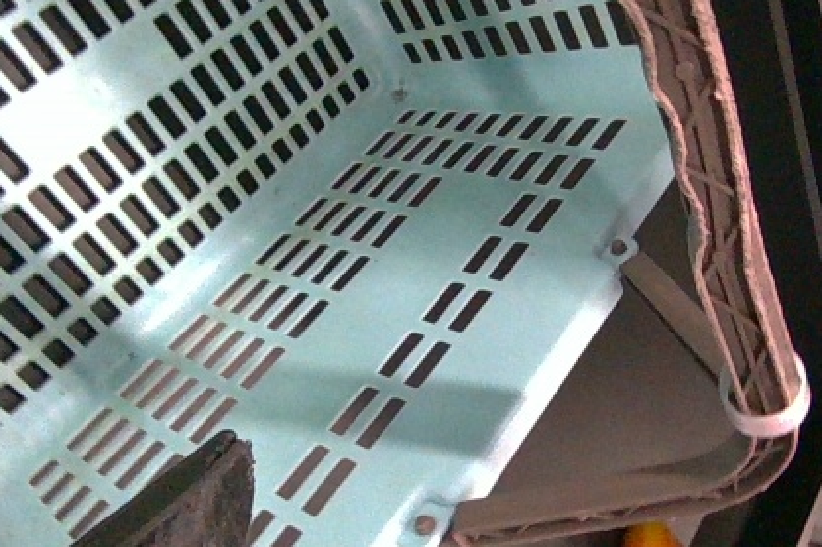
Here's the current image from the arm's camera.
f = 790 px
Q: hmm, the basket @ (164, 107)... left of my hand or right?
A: left
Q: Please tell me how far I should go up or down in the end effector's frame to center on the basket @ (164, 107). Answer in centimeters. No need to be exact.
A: down 4
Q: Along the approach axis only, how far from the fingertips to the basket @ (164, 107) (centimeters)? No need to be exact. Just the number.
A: 29
